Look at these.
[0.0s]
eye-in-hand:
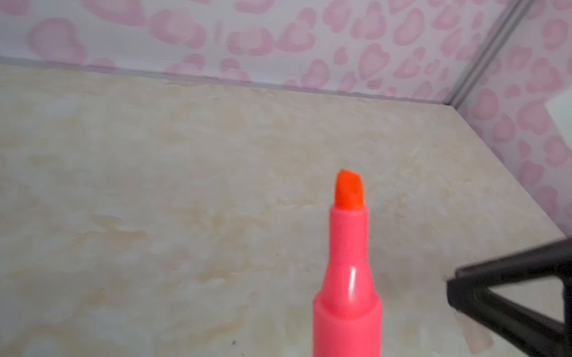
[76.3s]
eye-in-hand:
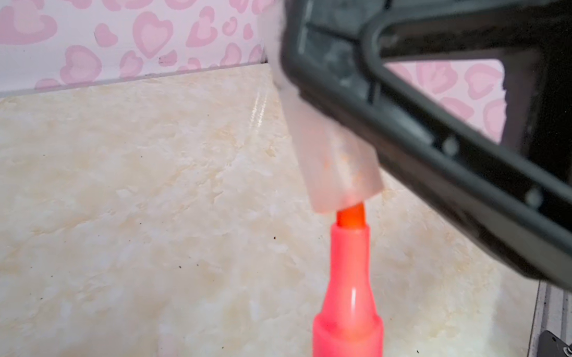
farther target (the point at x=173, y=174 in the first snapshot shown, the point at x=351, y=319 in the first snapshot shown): The point at x=173, y=174 in the first snapshot shown.
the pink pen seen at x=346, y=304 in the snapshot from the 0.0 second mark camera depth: 6.8 centimetres.
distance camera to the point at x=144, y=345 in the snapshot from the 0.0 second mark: 29.9 centimetres.
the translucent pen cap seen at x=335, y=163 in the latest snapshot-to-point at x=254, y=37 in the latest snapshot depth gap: 76.5 centimetres.
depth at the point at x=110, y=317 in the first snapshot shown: 30.6 centimetres.
